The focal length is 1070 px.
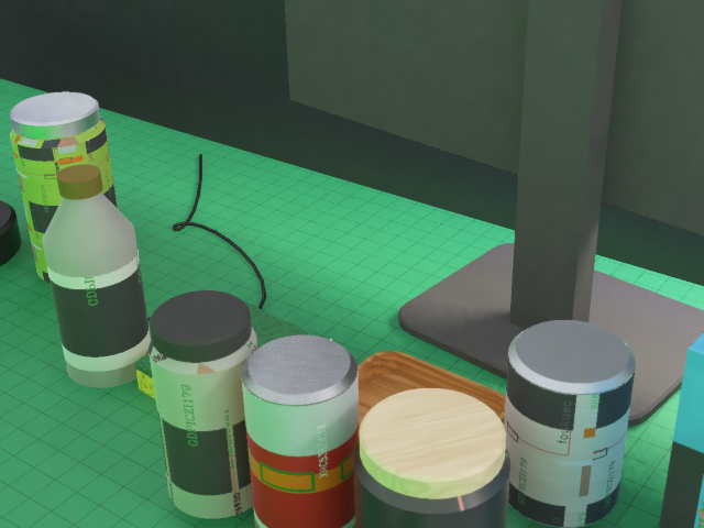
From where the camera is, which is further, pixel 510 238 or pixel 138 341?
pixel 510 238

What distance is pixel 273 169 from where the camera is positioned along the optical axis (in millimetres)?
1119

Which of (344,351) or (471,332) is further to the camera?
(471,332)

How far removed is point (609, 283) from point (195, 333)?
413 millimetres

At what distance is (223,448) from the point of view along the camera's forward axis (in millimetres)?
637

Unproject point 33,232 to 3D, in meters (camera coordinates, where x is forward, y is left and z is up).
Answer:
(0.898, 0.268, 0.026)

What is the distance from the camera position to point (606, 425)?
0.616 meters

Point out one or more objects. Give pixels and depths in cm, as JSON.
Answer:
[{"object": "bottle", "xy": [96, 283], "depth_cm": 74.9}, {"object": "can", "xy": [567, 421], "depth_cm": 61.1}, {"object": "jar", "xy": [431, 463], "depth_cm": 54.3}]

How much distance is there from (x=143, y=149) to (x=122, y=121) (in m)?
0.089

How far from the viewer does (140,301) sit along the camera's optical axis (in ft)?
2.578

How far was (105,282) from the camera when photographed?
0.752 m

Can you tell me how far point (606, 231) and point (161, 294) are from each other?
0.428 meters

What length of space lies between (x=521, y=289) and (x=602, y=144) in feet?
0.447

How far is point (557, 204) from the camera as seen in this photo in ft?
2.497

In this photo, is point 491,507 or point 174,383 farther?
point 174,383

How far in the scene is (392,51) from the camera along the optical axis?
0.849m

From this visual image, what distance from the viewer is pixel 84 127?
85.6cm

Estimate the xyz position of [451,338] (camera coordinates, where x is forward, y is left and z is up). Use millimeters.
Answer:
(822, -77, -57)
